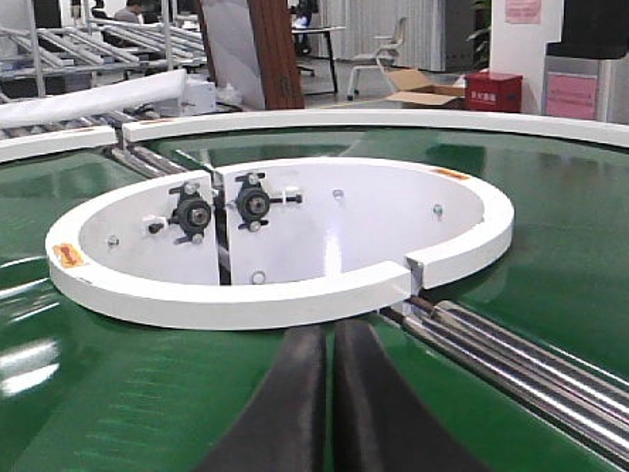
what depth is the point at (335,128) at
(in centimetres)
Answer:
About 177.3 cm from the camera.
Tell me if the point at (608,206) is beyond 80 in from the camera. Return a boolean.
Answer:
False
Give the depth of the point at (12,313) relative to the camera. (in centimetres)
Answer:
Around 79.0 cm.
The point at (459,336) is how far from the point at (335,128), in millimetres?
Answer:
Around 1134 mm, point to point.
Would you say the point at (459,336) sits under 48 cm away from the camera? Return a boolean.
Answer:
False
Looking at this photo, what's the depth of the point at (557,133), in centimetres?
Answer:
Somewhere near 153.8 cm.
